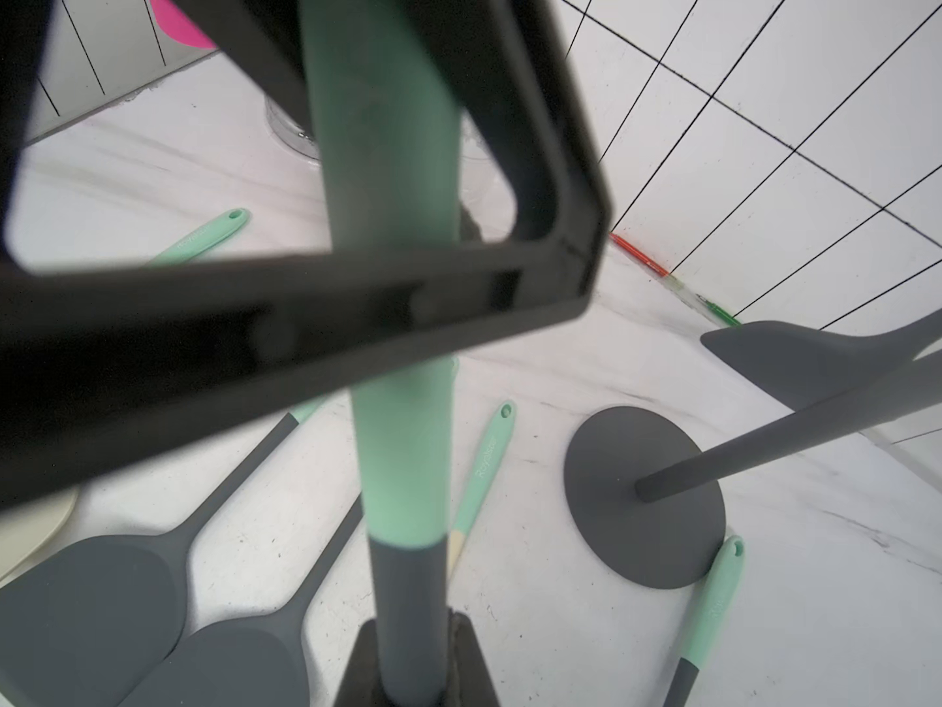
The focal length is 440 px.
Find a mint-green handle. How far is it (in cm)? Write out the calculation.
Position in the image: (728, 564)
Endpoints: (689, 661), (740, 537)
Size in the image = √((740 - 689)² + (661 - 537)²) = 134 px
Real size ≈ 10.9 cm
Depth = focal length · real size / size in the image = 440 · 10.9 / 134 = 35.8 cm
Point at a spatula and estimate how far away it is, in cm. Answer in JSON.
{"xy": [854, 357], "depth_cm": 22.0}
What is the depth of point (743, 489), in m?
0.381
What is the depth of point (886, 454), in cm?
41.8
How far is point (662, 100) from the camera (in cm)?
39.7
